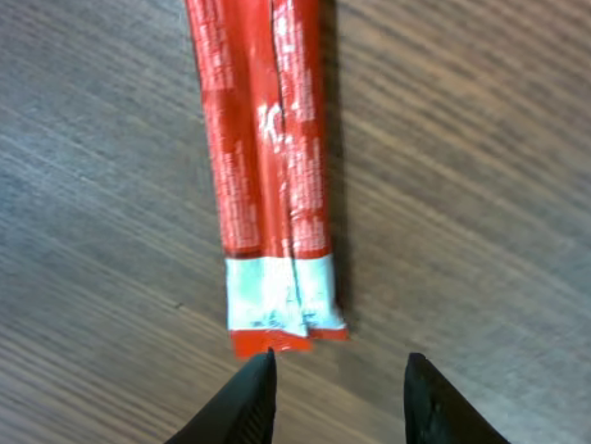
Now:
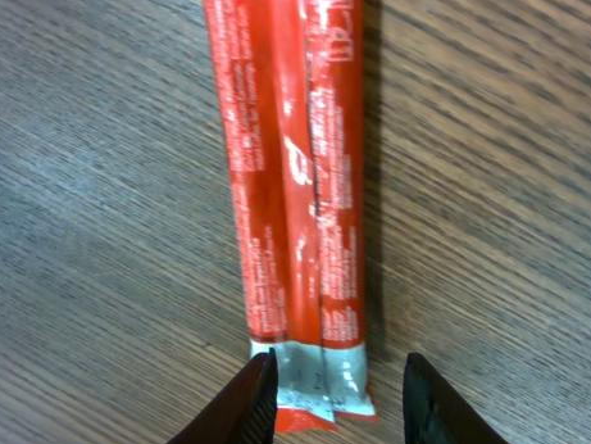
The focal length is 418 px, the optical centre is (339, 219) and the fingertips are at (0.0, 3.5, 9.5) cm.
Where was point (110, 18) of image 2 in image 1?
[85, 4]
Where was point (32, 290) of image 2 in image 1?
[14, 261]
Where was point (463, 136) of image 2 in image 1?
[415, 118]
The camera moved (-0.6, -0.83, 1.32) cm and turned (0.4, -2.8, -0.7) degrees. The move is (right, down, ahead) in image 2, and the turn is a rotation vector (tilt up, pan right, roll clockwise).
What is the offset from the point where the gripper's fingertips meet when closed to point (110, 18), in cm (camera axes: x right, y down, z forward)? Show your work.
Match in image 1: (85, 4)
Lens distortion: small
Without the rotation = (85, 4) rotated by (-0.4, 2.8, 0.7) degrees = (116, 11)
Parallax in y = 11 - 18 = -7 px, too small to triangulate
Depth by eye ≈ 8.9 cm
Right of the camera = (x - centre x) * depth / focal length = (110 - 339) * 8.9 / 418 = -4.9 cm
Down from the camera = (y - centre y) * depth / focal length = (18 - 219) * 8.9 / 418 = -4.3 cm
Offset = (right, down, depth) - fingertips = (-4.9, -4.3, 8.9) - (0.0, 3.5, 9.5) = (-4.9, -7.8, -0.6) cm
Between the fingers? no
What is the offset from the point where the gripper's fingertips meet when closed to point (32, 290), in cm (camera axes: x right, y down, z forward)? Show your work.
Match in image 1: (14, 261)
Lens distortion: small
Without the rotation = (14, 261) rotated by (-0.4, 2.8, 0.7) degrees = (45, 259)
Parallax in y = 259 - 290 = -31 px
Pixels from centre = 259 - 219 = 40 px
Depth = (focal length * move down - pixels from centre * move ahead) / parallax = (418 * (-0.83) - 40 * 1.32) / (-31) = (-346.94 - 52.8) / (-31) = -399.74 / (-31) = 12.9 cm
Right of the camera = (x - centre x) * depth / focal length = (32 - 339) * 12.9 / 418 = -9.5 cm
Down from the camera = (y - centre y) * depth / focal length = (290 - 219) * 12.9 / 418 = 2.2 cm
Offset = (right, down, depth) - fingertips = (-9.5, 2.2, 12.9) - (0.0, 3.5, 9.5) = (-9.5, -1.3, 3.4) cm
Between the fingers? no
